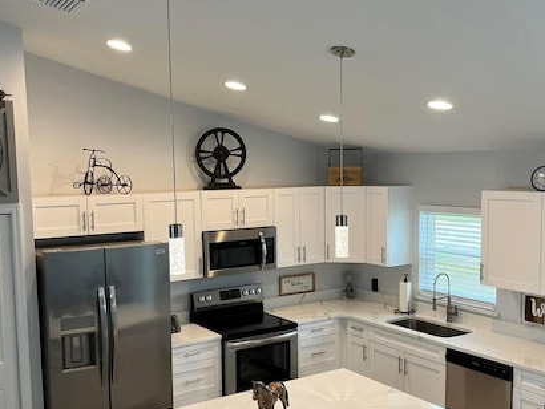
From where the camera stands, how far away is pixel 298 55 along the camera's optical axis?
372 cm

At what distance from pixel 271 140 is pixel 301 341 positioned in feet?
6.42

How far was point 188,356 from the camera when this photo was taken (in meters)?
5.05

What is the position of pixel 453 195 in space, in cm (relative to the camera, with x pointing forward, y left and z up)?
(554, -159, 7)

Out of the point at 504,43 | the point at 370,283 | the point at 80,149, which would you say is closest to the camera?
the point at 504,43

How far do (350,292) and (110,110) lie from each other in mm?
3060

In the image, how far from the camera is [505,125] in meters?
4.35

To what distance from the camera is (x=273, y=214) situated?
18.9 feet

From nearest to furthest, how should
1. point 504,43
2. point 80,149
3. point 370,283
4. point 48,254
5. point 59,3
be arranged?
point 504,43 → point 59,3 → point 48,254 → point 80,149 → point 370,283

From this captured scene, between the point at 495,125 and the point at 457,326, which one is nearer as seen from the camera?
the point at 495,125

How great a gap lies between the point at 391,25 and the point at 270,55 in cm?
96

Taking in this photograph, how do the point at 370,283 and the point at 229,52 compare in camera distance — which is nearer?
the point at 229,52

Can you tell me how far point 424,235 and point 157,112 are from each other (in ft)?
8.78

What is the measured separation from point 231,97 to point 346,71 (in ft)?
4.75

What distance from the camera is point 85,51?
4540 mm

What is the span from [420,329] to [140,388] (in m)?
2.49

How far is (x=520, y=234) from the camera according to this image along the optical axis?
4.64m

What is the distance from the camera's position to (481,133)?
15.3ft

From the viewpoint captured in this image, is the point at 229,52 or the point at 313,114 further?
the point at 313,114

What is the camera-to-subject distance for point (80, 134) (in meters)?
5.14

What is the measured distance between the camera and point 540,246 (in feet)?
14.8

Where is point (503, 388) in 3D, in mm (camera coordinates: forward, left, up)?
(4483, -1657, -1323)

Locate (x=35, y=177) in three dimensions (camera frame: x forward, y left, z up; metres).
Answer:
(4.93, 1.85, 0.21)
